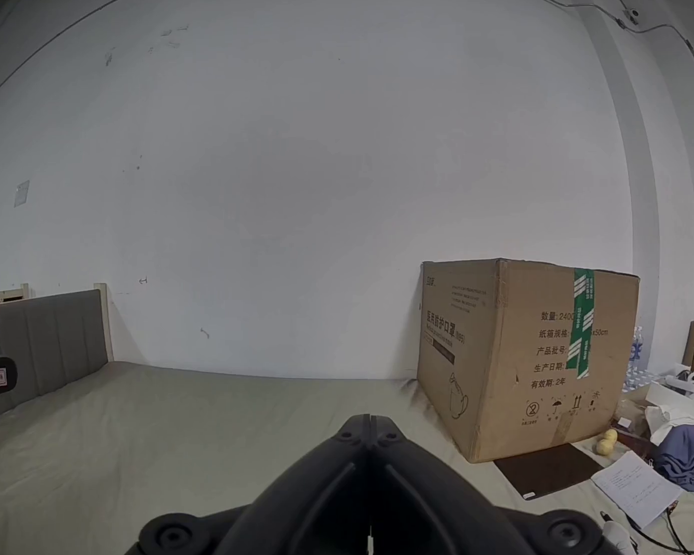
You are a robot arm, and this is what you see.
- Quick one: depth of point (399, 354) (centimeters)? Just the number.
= 116.0
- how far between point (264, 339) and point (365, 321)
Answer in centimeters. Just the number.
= 43.1
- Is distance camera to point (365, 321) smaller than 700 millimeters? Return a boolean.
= False
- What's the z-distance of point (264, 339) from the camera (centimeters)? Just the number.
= 114.2
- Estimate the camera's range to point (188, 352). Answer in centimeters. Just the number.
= 113.3
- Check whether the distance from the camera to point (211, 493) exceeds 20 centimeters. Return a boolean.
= True
